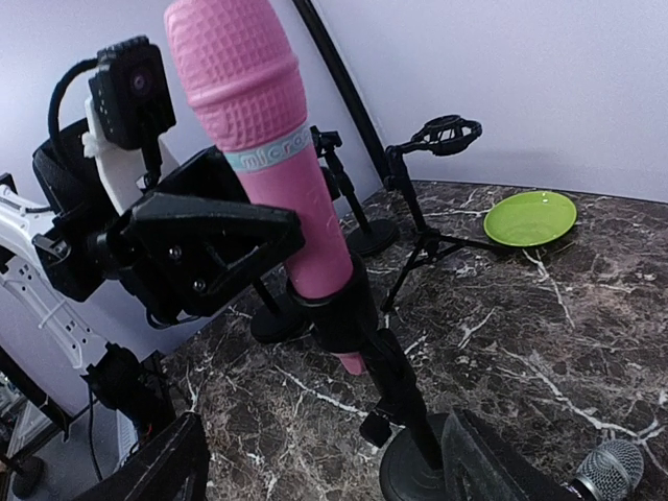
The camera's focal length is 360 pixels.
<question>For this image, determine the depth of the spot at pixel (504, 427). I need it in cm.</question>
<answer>Roughly 28.2 centimetres.</answer>
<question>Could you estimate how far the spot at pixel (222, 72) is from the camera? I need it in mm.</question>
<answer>I'd estimate 108 millimetres.</answer>
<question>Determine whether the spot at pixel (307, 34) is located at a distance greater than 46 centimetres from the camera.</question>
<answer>Yes.</answer>
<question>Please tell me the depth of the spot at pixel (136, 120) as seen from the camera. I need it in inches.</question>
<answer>6.0 inches, roughly.</answer>
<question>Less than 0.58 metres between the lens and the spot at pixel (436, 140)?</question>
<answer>Yes.</answer>
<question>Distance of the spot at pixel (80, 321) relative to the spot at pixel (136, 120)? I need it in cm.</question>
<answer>The distance is about 41.8 centimetres.</answer>
